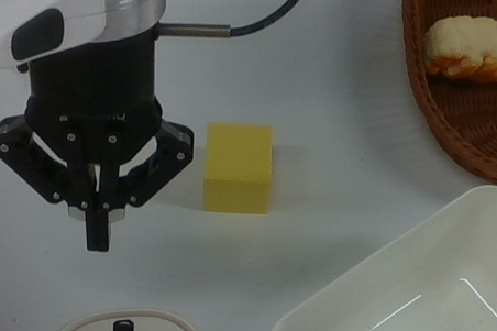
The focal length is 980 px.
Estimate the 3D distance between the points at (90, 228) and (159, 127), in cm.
9.5
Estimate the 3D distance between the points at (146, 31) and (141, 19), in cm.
3.2
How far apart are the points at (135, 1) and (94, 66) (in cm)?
4.6
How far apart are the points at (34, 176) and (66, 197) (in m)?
0.028
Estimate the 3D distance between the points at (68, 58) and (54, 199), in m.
0.125
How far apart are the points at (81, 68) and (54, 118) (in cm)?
6.3
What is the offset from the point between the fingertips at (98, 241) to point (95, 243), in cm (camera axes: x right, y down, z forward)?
-0.1, 0.1, -0.7
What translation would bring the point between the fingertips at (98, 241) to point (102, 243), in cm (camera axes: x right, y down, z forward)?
0.5, 0.1, -1.3
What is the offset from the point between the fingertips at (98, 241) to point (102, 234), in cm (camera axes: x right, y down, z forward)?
0.6, -0.5, -1.9
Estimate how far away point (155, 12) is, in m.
0.541
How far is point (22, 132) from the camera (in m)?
0.615
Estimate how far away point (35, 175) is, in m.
0.628
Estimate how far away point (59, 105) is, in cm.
56.5
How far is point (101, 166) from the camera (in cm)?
61.7
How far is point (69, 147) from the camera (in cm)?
60.4
